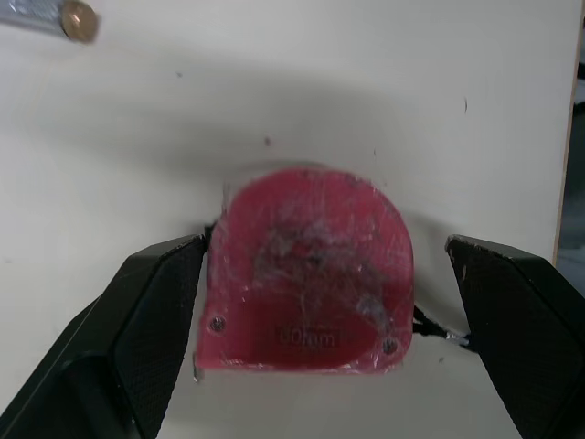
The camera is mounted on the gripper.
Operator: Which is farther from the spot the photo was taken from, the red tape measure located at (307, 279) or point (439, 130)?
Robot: Point (439, 130)
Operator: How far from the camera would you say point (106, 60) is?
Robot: 12 cm
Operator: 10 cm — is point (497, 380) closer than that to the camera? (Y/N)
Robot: Y
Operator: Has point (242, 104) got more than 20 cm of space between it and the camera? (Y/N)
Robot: N
